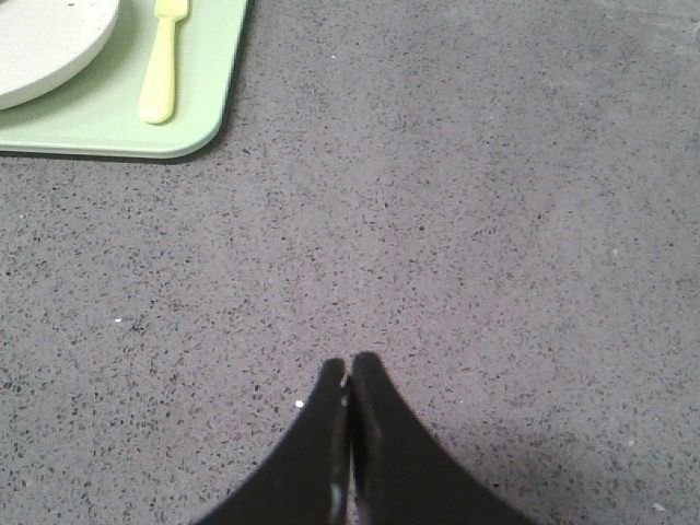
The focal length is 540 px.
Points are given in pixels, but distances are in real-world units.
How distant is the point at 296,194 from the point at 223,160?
5.5cm

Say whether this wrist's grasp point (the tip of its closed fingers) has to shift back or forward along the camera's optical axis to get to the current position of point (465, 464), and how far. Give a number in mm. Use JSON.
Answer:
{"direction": "forward", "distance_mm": 132}

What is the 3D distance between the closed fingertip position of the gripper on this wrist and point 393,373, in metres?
0.159

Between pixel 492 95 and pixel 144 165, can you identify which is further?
pixel 492 95

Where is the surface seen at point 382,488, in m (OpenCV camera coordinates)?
(0.004, 0.030, 0.068)

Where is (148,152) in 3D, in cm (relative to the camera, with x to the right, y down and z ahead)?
(-12.1, -5.9, 33.1)

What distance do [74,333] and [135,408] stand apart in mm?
54

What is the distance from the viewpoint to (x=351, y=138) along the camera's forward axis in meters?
0.360

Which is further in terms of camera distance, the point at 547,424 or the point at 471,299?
the point at 471,299

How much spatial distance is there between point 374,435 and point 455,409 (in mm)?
194

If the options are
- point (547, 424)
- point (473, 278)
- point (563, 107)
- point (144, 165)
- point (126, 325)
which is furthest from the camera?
point (563, 107)

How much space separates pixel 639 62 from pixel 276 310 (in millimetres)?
336

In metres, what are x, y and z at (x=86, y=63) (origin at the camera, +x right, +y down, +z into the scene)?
(-0.177, -0.127, 0.371)

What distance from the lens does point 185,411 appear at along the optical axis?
0.258 m

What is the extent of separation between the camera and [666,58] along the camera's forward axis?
415mm

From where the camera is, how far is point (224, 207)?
0.324m

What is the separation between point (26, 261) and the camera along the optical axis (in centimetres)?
29.9

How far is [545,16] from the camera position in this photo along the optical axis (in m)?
0.439

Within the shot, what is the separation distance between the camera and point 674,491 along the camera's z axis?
245mm

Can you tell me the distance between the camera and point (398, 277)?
0.302 meters

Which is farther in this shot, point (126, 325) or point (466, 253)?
point (466, 253)

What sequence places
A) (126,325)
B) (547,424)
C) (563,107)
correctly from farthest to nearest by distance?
(563,107) → (126,325) → (547,424)

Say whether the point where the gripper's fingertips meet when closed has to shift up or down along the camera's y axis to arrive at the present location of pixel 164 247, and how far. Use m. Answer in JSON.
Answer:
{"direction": "up", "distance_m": 0.033}

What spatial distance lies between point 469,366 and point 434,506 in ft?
0.722

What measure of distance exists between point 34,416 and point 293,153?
203mm

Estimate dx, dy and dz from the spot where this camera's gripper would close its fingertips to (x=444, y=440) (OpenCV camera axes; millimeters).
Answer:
(43, 58, 138)

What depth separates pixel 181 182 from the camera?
1.096 ft
